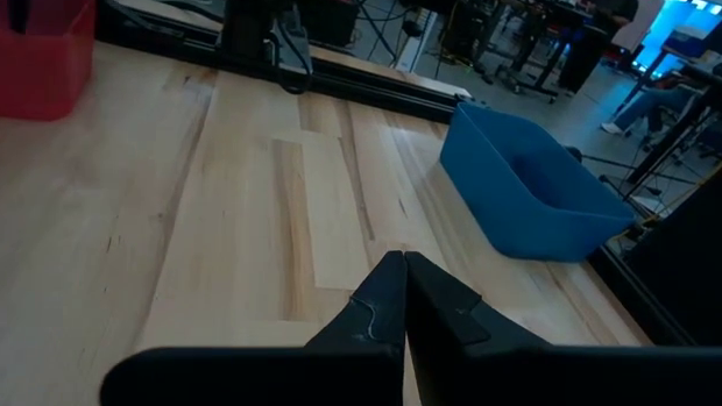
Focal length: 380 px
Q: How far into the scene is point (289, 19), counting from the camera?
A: Roughly 20.3 in.
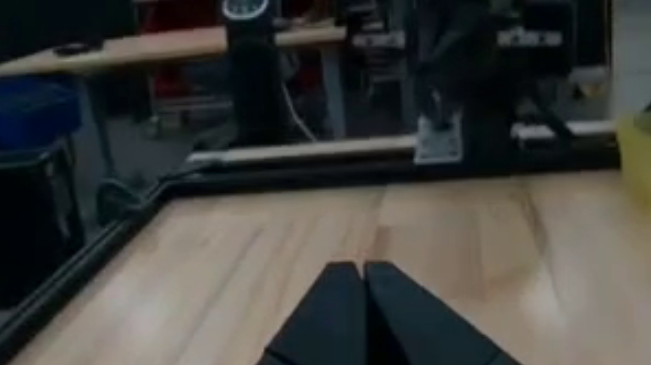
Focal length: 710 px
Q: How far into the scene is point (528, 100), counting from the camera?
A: Roughly 29.9 in.
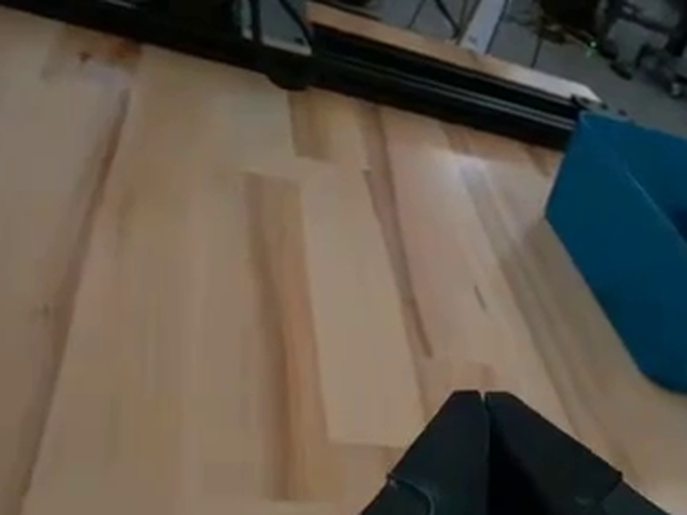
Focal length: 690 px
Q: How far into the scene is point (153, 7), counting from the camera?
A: Roughly 18.0 in.
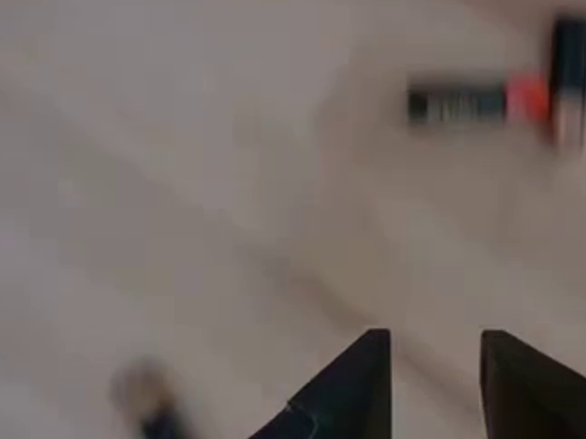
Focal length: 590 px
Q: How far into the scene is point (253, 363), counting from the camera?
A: Roughly 8.7 in.
